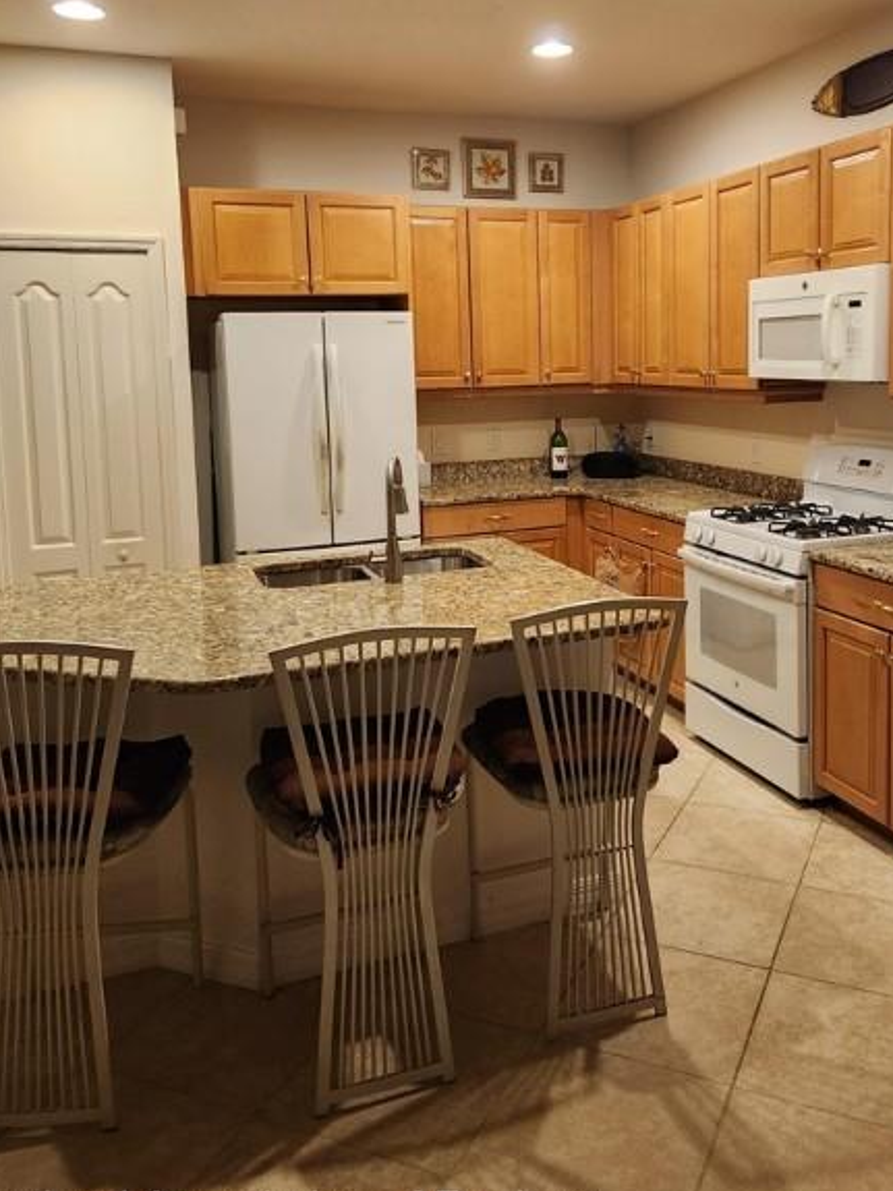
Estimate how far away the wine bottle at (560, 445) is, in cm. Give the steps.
Edge pixels: (559, 418), (559, 481)
Actual span ≈ 34.3 cm
Span in pixels = 481 - 418 = 63 px
Focal length ≈ 1000 px
Depth = focal length · actual span / span in pixels = 1000 · 34.3 / 63 = 544.4 cm
